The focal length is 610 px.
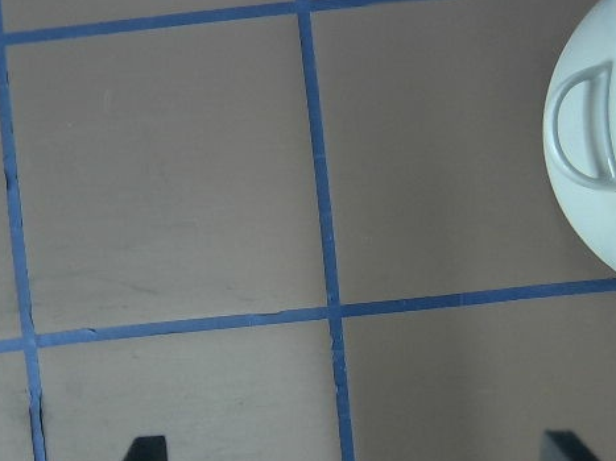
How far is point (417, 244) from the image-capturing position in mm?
471

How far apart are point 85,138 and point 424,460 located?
0.363m

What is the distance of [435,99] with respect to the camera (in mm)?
469

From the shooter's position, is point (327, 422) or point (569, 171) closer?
point (569, 171)

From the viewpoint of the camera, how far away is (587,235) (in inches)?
16.50

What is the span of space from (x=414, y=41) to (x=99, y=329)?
332 millimetres

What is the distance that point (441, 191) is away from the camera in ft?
1.543

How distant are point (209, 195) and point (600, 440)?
0.357 metres

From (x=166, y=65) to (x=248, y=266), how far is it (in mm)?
169

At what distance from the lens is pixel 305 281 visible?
0.473 m

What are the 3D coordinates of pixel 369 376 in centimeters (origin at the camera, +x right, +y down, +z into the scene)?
(4.8, 11.3, 47.4)

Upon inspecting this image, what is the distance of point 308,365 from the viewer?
0.474 metres

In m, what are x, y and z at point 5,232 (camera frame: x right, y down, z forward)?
(-0.237, 0.002, 0.477)

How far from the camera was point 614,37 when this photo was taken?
0.355 m

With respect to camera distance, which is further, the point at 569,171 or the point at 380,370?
the point at 380,370

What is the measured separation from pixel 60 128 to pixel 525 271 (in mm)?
378

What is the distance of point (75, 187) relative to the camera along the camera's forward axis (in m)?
0.475

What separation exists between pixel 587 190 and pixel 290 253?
21.3cm

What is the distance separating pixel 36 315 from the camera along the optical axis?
47.7 cm

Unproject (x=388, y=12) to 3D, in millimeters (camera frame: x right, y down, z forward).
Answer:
(62, -168, 468)
